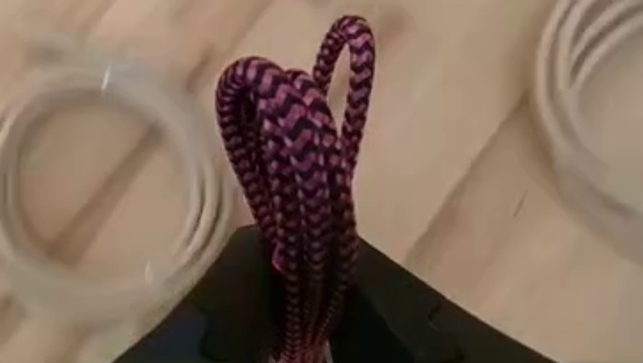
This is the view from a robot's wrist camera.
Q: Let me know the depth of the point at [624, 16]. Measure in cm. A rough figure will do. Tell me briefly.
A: About 31 cm from the camera.
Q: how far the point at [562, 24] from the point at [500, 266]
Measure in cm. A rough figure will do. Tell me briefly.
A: About 13 cm.
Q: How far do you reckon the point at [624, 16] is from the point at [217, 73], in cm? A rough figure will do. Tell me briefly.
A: Close to 21 cm.
